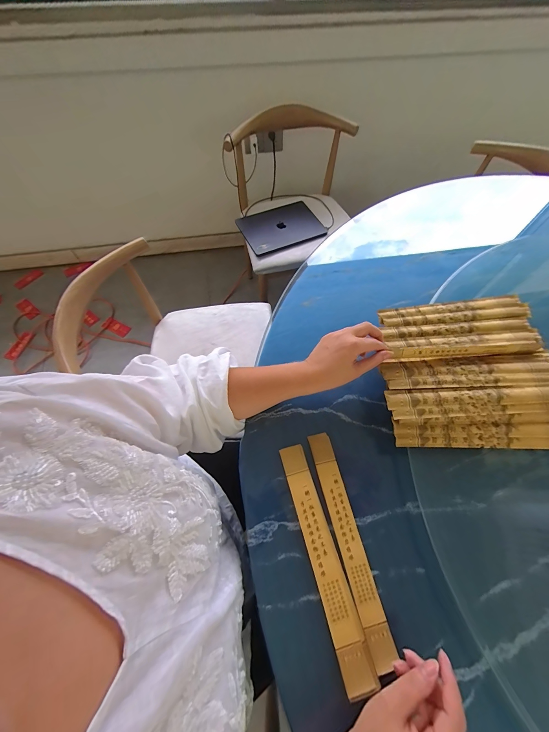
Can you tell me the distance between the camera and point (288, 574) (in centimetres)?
34.9

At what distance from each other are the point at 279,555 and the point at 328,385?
0.235 metres

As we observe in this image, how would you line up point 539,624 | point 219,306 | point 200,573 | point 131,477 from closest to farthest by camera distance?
1. point 131,477
2. point 200,573
3. point 539,624
4. point 219,306

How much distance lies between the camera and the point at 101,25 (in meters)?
1.023

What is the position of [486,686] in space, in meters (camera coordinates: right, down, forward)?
(0.239, 0.361, 0.306)

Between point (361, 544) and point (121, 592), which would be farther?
point (361, 544)

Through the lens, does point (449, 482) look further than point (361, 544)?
Yes

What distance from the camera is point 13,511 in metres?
0.163

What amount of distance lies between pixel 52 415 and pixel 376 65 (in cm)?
186.9

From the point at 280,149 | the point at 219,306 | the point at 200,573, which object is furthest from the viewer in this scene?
the point at 280,149

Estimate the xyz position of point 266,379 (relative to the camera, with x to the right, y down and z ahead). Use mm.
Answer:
(-12, 20, 396)

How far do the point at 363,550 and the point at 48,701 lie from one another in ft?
1.067

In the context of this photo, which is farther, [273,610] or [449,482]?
[449,482]

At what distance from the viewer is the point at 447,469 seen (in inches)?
15.99

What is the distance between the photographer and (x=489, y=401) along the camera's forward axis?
0.384m

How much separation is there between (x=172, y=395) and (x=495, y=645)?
488 mm

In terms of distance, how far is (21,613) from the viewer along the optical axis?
148mm

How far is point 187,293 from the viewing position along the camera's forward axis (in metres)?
1.533

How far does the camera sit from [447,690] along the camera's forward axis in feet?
0.819

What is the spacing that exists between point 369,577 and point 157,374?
0.380m

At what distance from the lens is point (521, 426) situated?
38.3 cm

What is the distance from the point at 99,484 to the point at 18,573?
67mm

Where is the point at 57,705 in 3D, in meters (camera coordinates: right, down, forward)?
(-0.115, 0.180, 0.144)
